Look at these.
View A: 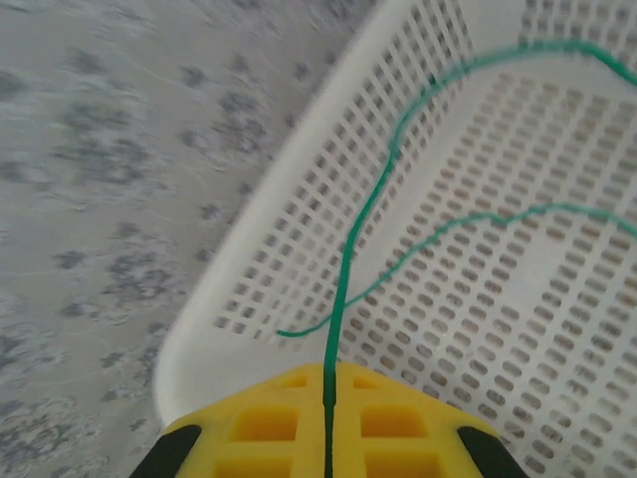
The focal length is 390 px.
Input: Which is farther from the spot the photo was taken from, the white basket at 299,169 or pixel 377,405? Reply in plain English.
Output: Between pixel 377,405 and the white basket at 299,169, the one that lies farther from the camera is the white basket at 299,169.
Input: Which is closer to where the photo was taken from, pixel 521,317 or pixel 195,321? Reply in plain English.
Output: Between pixel 521,317 and pixel 195,321, the one closer to the camera is pixel 195,321.
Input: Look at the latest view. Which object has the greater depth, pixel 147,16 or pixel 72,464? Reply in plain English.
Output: Between pixel 147,16 and pixel 72,464, the more distant from the lens is pixel 72,464.
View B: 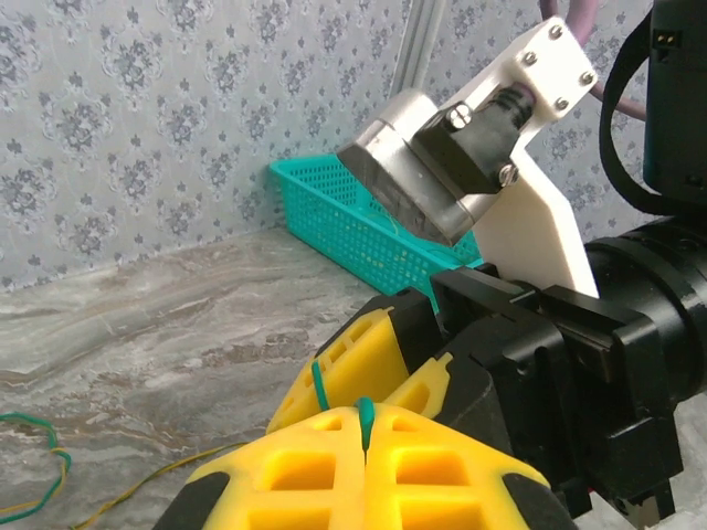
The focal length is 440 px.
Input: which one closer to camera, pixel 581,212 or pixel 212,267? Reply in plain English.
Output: Between pixel 581,212 and pixel 212,267, the one closer to the camera is pixel 212,267.
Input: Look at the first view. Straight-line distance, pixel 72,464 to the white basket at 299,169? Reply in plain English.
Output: Straight-line distance, pixel 72,464 to the white basket at 299,169: 257 mm.
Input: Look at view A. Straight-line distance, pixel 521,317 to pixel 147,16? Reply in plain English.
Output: The distance separating pixel 521,317 and pixel 147,16 is roughly 255 mm.
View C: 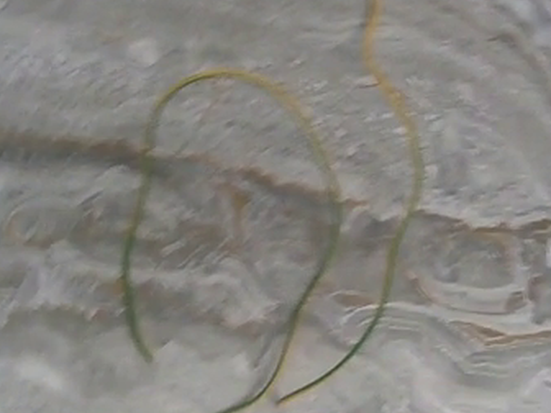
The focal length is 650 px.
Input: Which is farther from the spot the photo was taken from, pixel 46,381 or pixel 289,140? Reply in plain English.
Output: From the camera's viewpoint, the farther of pixel 46,381 and pixel 289,140 is pixel 289,140.
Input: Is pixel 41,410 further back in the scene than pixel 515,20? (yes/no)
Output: no
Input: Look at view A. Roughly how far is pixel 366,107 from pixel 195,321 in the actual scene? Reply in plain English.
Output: A string stretched from pixel 366,107 to pixel 195,321 would measure 153 mm.
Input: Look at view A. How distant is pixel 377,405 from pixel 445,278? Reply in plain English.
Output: Pixel 377,405 lies at a distance from pixel 445,278 of about 201 mm.
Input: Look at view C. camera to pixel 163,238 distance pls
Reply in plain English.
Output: In camera coordinates, pixel 163,238 has a depth of 215 mm.
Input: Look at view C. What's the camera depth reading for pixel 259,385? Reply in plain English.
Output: Along the camera's viewing axis, pixel 259,385 is 210 mm out.
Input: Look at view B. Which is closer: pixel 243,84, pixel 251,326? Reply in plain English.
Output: Between pixel 243,84 and pixel 251,326, the one that comes first in depth is pixel 251,326.
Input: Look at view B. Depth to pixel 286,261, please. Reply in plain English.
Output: The estimated depth of pixel 286,261 from the camera is 624 mm.
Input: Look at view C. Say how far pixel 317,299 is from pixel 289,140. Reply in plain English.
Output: The 3D distance between pixel 317,299 and pixel 289,140 comes to 59 mm.
